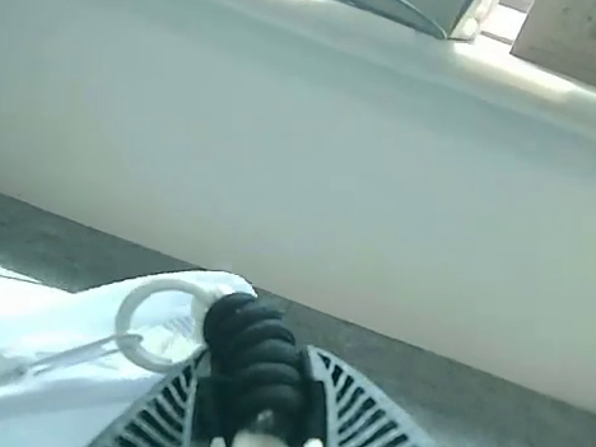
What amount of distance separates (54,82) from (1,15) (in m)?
0.063

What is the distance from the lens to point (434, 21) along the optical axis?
0.457m

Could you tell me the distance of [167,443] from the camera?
93 mm

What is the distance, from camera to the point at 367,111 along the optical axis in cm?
46.7

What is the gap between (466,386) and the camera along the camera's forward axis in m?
0.509

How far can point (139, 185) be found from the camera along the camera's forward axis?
1.732ft

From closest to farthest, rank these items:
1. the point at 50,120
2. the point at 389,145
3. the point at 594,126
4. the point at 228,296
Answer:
the point at 228,296, the point at 594,126, the point at 389,145, the point at 50,120

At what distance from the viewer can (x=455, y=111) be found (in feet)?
1.494

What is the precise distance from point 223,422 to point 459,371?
1.506ft

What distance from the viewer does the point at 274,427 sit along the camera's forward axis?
0.111 m

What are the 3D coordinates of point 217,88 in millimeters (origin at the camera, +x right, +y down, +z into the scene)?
(-66, -111, 480)

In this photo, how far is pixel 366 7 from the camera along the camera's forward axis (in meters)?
0.441

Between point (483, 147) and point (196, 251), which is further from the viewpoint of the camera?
point (196, 251)

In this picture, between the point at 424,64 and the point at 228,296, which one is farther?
the point at 424,64

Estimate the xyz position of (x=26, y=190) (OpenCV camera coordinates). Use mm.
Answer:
(-255, -31, 548)

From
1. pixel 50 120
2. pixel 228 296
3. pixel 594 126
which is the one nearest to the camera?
pixel 228 296

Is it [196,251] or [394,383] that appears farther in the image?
[196,251]

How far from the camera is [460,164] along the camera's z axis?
1.549 feet

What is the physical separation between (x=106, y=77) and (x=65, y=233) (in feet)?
0.522

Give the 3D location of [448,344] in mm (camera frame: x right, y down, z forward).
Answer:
(144, 115, 540)

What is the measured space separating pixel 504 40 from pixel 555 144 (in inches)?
8.23

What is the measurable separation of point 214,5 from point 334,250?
0.225m

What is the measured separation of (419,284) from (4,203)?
1.320 ft
